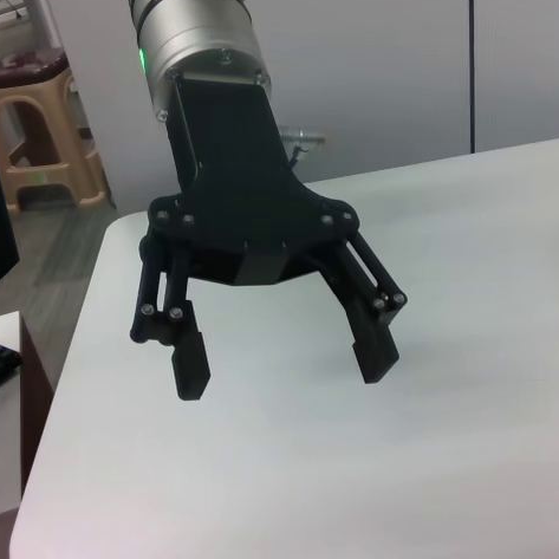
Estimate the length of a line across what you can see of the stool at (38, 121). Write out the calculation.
Actual size ≈ 42.9 cm
Endpoints: (22, 55), (54, 183)
Apparent size = √((54 − 22)² + (183 − 55)²) = 132 px
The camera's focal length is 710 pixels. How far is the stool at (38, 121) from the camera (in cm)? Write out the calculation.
Distance from the camera = focal length × actual size / apparent size = 710 × 42.9 / 132 = 230.8 cm
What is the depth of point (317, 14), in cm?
68.9
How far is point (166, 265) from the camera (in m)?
0.291
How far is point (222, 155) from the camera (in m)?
0.310
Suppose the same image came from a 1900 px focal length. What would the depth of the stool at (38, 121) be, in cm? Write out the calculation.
Distance from the camera = focal length × actual size / apparent size = 1900 × 42.9 / 132 = 617.5 cm
